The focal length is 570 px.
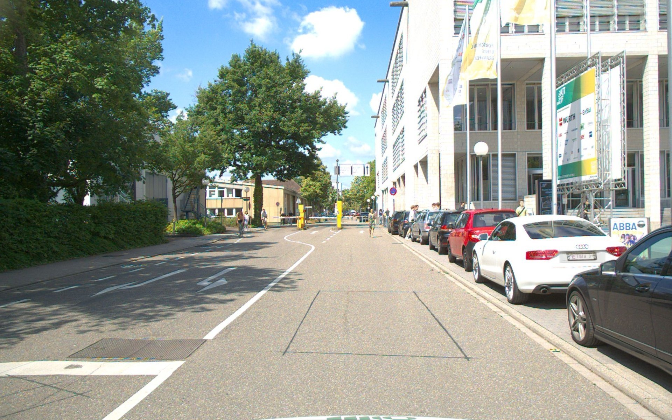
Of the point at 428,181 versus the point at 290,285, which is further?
the point at 428,181

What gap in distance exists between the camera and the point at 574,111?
56.5ft

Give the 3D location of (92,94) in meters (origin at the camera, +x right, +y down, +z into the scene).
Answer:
(-10.29, -4.43, 23.42)

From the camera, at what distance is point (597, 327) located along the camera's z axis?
6276 mm

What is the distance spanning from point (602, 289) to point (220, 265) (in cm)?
1341

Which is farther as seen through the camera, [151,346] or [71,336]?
[71,336]

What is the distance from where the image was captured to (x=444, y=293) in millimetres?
10951

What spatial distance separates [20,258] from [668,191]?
36.0 metres

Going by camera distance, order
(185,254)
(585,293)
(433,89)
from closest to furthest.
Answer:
(585,293) → (185,254) → (433,89)

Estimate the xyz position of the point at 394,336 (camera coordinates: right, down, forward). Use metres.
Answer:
(0.68, 1.59, 7.24)

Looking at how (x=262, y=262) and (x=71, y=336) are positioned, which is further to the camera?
(x=262, y=262)

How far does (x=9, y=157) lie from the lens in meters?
18.0

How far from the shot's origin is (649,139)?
2995 cm

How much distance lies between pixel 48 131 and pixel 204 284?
1034 cm

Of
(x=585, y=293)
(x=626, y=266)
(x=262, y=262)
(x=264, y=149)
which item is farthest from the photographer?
(x=264, y=149)

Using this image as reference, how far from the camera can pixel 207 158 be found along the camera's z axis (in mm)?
40271

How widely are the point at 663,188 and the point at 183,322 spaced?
35.7m

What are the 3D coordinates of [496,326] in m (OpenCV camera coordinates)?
(2.15, 1.59, 7.84)

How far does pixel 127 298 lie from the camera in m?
11.0

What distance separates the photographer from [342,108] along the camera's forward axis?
6205 cm

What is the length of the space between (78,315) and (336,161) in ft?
138

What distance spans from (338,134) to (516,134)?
96.7ft

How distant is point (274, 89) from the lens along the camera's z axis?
184 ft
